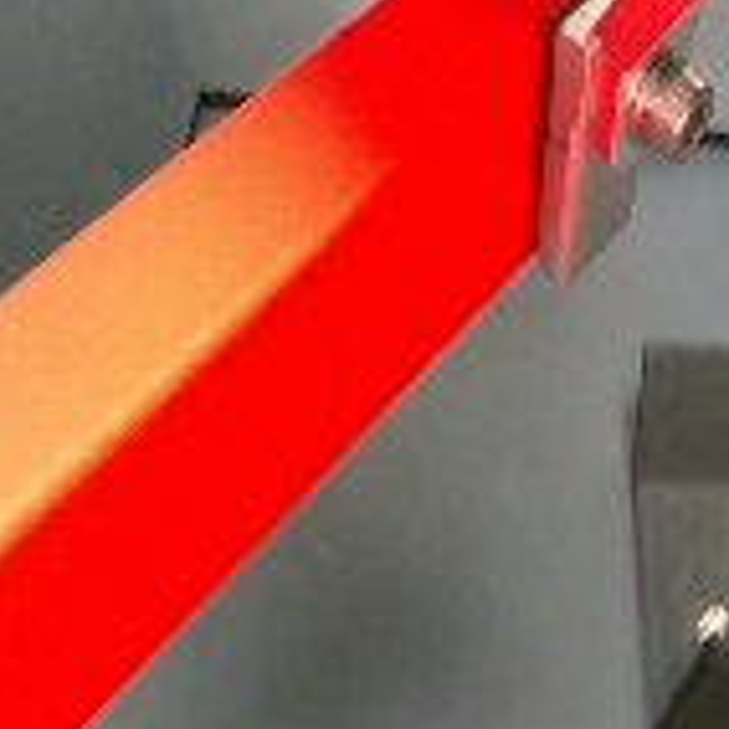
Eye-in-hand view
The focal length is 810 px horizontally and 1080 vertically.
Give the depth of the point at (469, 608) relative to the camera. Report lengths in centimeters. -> 28.9cm.
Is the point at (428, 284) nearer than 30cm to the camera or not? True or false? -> true
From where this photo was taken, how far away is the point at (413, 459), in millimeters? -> Roughly 317mm from the viewpoint.
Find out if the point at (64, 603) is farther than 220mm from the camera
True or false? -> false
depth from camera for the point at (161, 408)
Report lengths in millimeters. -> The camera is 110mm from the point at (161, 408).
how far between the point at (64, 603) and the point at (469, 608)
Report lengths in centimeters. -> Roughly 19.6cm in a straight line.
